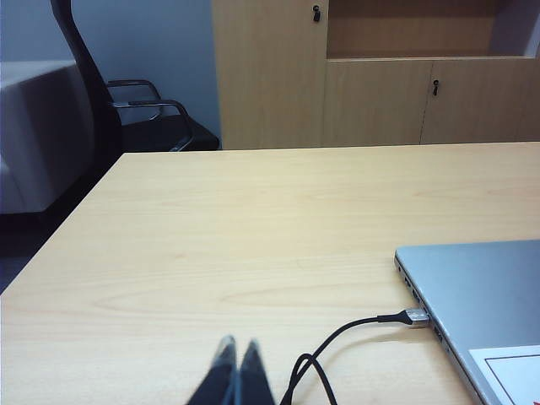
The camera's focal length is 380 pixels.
Distance from the fingertips to the silver laptop located at (477, 288): 29.6 cm.
The alignment correction needed for the white sticker located at (510, 369) in the tool frame is 16.4 cm right and 14.1 cm down.
The white sticker located at (510, 369) lies at roughly 25.6 cm from the camera.
